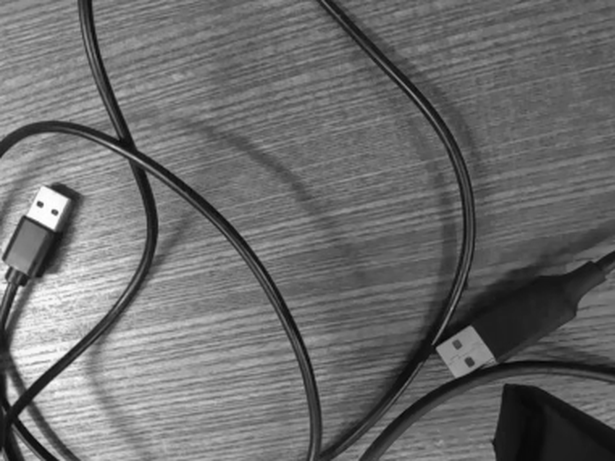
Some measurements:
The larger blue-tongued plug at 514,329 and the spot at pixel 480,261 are 2.2 centimetres apart.
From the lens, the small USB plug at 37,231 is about 17.0 centimetres away.
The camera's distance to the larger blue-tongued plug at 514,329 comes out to 15.7 centimetres.
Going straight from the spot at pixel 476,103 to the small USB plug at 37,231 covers 14.9 centimetres.
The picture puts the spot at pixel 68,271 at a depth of 17.5 centimetres.
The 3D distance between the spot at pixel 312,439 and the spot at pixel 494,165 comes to 10.0 centimetres.
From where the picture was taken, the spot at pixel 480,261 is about 16.7 centimetres away.
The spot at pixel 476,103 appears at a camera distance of 16.5 centimetres.
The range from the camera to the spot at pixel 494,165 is 16.6 centimetres.
